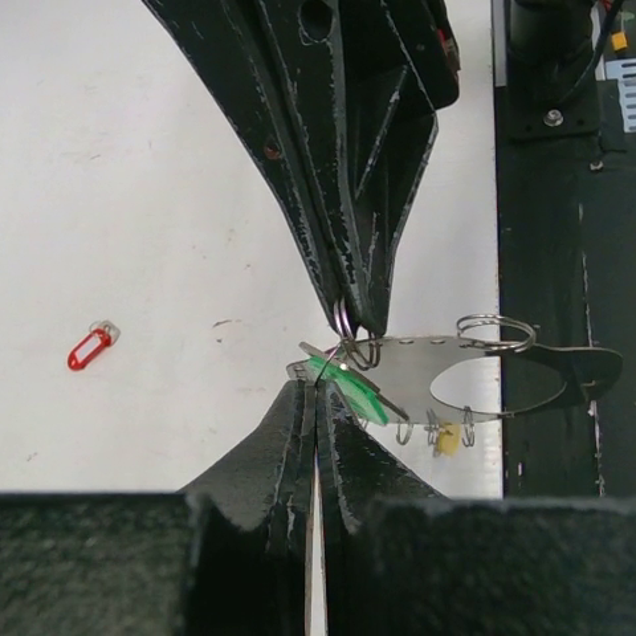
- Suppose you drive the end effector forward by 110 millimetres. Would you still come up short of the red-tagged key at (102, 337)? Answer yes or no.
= yes
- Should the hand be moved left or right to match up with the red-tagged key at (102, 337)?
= left
